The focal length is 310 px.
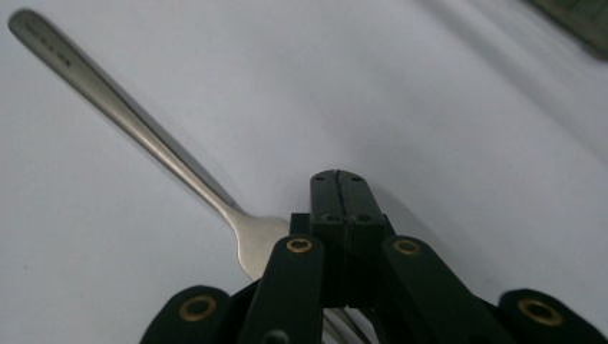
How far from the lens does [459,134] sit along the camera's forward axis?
0.118 meters

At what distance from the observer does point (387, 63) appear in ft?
0.410

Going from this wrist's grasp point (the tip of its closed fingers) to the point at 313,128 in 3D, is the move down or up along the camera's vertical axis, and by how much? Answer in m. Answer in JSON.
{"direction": "up", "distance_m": 0.023}

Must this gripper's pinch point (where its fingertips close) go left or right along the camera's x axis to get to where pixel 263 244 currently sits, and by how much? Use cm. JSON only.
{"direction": "left", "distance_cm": 2.3}

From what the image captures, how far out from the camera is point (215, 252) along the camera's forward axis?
0.114 metres

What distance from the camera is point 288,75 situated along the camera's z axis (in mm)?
126

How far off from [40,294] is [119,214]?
39 mm

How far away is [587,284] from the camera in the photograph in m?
0.107

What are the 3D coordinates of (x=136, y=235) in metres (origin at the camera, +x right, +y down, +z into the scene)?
(-0.062, 0.024, 0.116)

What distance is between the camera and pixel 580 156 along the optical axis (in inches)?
4.52

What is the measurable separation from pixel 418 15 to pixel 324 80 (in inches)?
1.92

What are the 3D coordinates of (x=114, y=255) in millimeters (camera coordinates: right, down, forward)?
(-70, 31, 115)

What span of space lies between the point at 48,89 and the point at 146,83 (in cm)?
4.2

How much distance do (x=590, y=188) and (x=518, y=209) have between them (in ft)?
0.090

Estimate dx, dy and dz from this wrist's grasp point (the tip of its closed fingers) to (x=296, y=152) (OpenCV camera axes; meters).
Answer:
(-0.012, -0.014, 0.007)

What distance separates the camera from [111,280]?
0.114 m

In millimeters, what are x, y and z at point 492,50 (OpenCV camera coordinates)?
(76, -49, 124)

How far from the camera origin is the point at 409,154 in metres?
0.118

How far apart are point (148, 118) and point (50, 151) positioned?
41 millimetres

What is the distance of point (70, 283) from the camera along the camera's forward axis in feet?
0.374

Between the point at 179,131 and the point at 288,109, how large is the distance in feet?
0.144

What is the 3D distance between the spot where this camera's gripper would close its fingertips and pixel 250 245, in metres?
0.035
